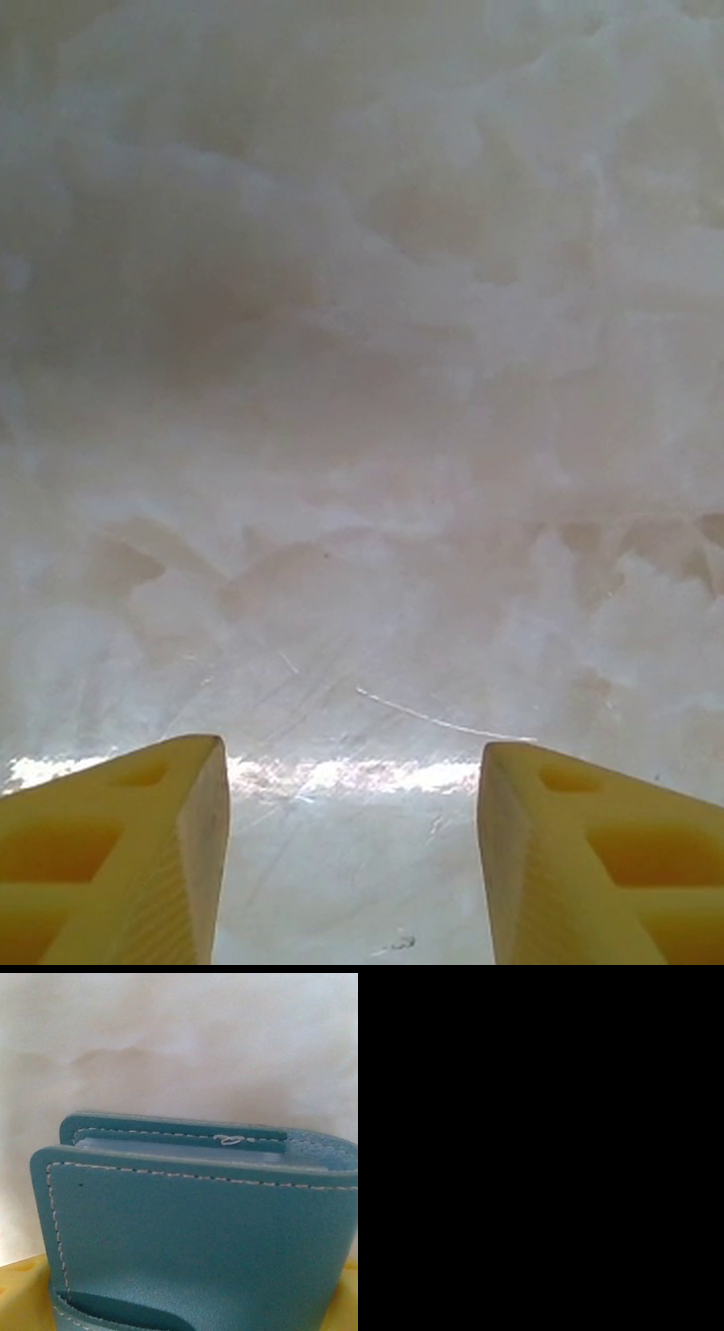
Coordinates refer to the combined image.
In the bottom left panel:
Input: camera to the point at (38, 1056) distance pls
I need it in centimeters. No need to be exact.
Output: 7cm.
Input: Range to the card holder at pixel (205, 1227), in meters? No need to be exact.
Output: 0.06m.
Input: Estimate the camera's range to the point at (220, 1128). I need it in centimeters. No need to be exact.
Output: 7cm.
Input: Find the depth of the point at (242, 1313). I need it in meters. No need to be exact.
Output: 0.07m.
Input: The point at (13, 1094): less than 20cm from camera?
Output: Yes.
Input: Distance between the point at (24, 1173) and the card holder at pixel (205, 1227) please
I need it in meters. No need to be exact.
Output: 0.06m.
